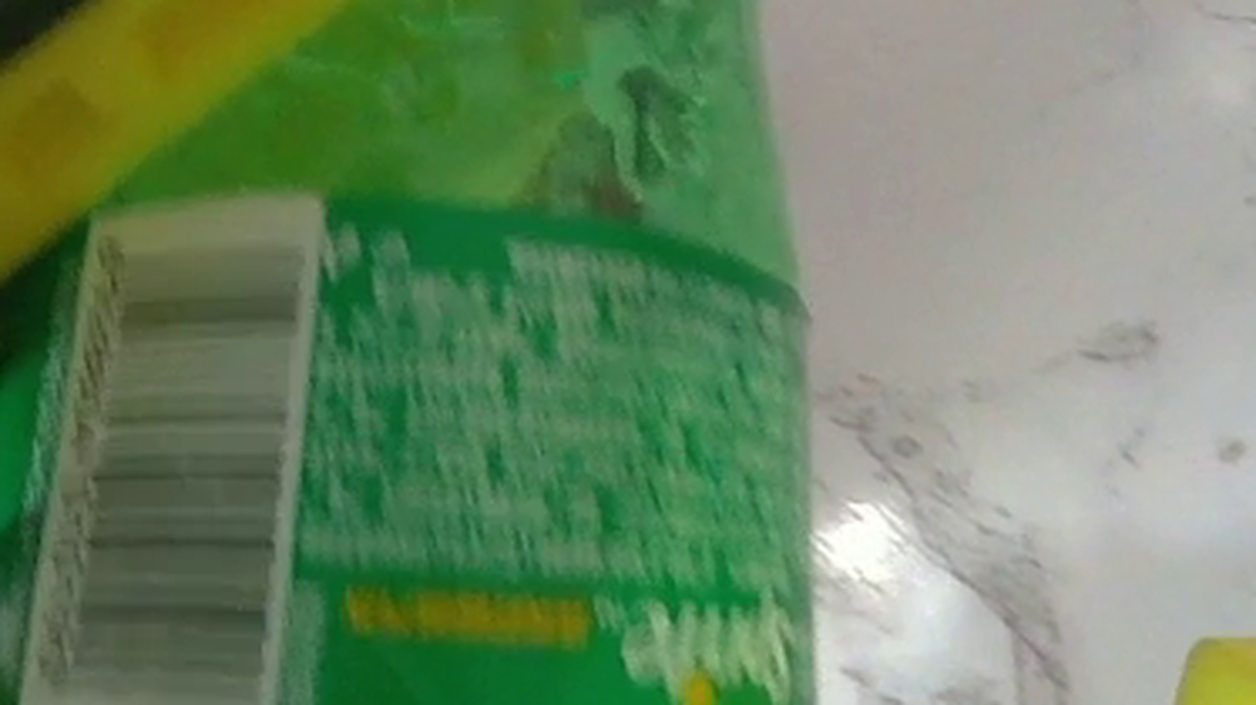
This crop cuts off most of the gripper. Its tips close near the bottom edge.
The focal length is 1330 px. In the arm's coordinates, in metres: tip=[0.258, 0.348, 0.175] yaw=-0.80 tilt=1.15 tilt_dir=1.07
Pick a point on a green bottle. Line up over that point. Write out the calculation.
Green bottle: pixel (444, 384)
Spot straight below the gripper: (551, 702)
Offset right in the image ≈ 0.010 m, after correcting for the viewing angle (in raw pixels, the point is left of the landing spot)
Offset up in the image ≈ 0.011 m
Image right, in the arm's axes = (cos(yaw), sin(yaw)) = (cos(-0.80), sin(-0.80)) = (0.697, -0.717)
Image up, in the arm's axes = (-sin(yaw), cos(yaw)) = (0.717, 0.697)
Move = offset right × image right + offset up × image up = 0.010 × (0.697, -0.717) + 0.011 × (0.717, 0.697) = (0.015, 0.000) m
Target = tip + move = (0.258, 0.348) + (0.015, 0.000) = (0.273, 0.348) m
Distance to move = √(0.015² + 0.000²) = 0.015 m
Lined up before the move (within 0.02 m)? 0.015 < 0.02, so yes
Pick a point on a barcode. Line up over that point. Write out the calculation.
Barcode: pixel (176, 451)
Spot straight below the gripper: (551, 702)
Offset right in the image ≈ -0.003 m
Offset up in the image ≈ 0.007 m
Image right, in the arm's axes = (cos(yaw), sin(yaw)) = (cos(-0.80), sin(-0.80)) = (0.697, -0.717)
Image up, in the arm's axes = (-sin(yaw), cos(yaw)) = (0.717, 0.697)
Move = offset right × image right + offset up × image up = -0.003 × (0.697, -0.717) + 0.007 × (0.717, 0.697) = (0.003, 0.007) m
Target = tip + move = (0.258, 0.348) + (0.003, 0.007) = (0.261, 0.355) m
Distance to move = √(0.003² + 0.007²) = 0.008 m
Lined up before the move (within 0.02 m)? 0.008 < 0.02, so yes
